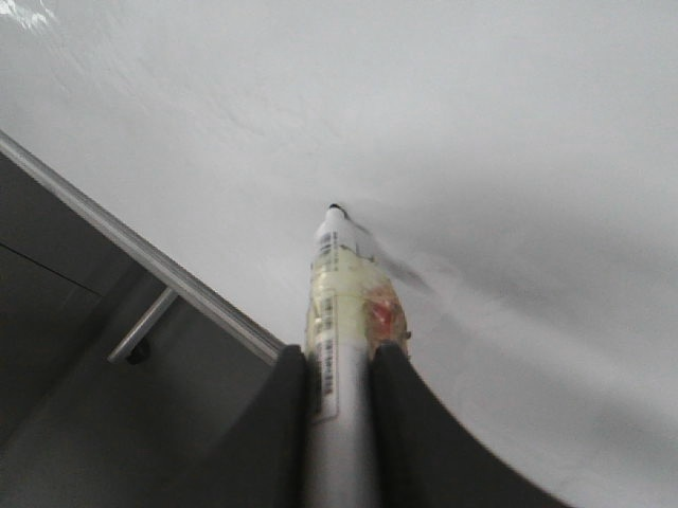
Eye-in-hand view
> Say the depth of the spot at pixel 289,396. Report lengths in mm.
Looks like 90 millimetres.
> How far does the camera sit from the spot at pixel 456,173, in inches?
Roughly 6.1 inches from the viewpoint.
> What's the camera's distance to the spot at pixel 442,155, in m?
The depth is 0.154 metres.
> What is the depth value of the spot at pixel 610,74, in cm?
11.6 centimetres.
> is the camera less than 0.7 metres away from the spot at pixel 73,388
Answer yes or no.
No
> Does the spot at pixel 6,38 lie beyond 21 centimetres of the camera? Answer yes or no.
Yes
